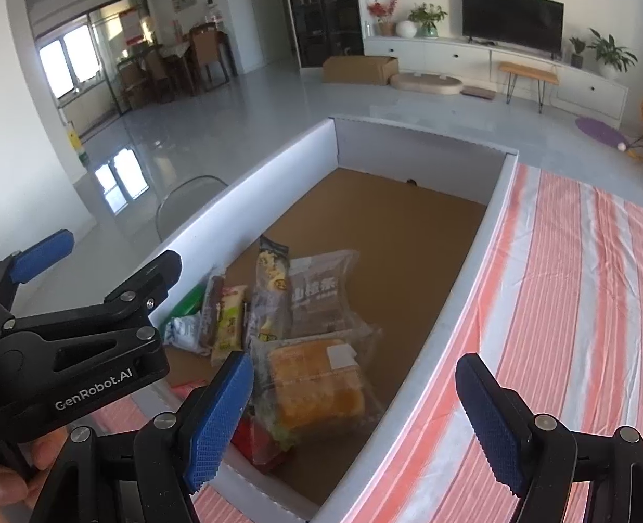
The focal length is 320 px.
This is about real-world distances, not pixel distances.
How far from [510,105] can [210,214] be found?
2480 mm

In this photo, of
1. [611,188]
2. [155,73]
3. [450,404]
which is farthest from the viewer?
[155,73]

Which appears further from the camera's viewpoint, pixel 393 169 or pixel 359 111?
pixel 359 111

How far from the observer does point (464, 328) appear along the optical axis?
301 millimetres

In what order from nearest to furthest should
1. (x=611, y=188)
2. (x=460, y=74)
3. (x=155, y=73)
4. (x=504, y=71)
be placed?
(x=611, y=188) < (x=504, y=71) < (x=460, y=74) < (x=155, y=73)

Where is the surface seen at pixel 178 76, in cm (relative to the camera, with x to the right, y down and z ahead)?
(-185.6, -232.7, 327.9)

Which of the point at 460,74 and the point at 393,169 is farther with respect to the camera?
the point at 460,74

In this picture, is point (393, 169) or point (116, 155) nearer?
point (393, 169)

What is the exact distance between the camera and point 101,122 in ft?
12.282

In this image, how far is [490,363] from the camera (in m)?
0.270

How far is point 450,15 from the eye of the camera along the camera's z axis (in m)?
1.992

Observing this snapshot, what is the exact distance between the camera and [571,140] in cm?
152.1

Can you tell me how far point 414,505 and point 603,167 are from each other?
82.65 inches

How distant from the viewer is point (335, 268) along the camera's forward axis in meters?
0.353

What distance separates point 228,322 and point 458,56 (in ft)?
9.078

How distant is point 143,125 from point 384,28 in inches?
112.41

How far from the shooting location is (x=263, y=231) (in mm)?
454

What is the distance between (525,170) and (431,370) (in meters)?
0.476

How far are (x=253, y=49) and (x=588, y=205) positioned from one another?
4423 mm

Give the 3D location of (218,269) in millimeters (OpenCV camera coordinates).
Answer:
(-129, 9, 388)

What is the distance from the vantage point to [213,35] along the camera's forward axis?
3.001 m

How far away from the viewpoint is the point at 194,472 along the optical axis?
0.065m

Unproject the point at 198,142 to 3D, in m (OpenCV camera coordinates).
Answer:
(-0.990, -0.943, 2.302)
